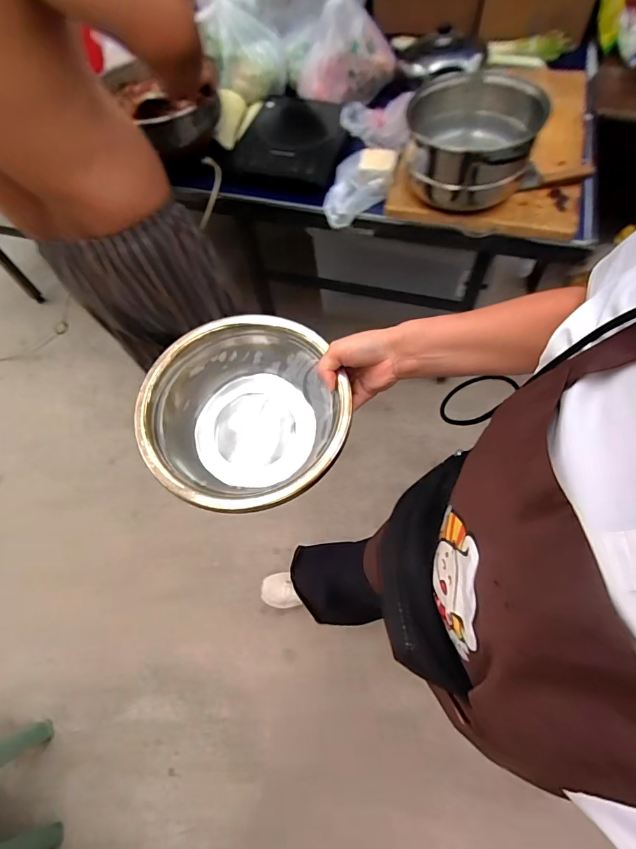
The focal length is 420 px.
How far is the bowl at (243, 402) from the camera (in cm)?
48.2
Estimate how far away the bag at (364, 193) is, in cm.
100.1
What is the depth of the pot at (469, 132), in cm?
92.2
